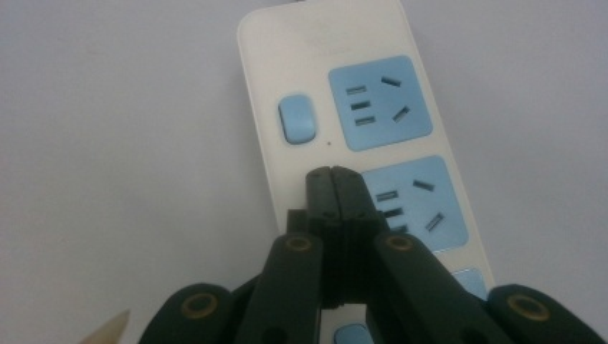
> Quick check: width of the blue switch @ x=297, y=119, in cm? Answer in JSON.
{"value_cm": 1.3}
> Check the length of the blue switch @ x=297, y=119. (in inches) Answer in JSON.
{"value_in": 0.7}
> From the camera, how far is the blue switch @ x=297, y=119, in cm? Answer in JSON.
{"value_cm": 11.5}
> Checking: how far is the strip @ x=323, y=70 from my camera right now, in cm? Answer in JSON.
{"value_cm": 12.0}
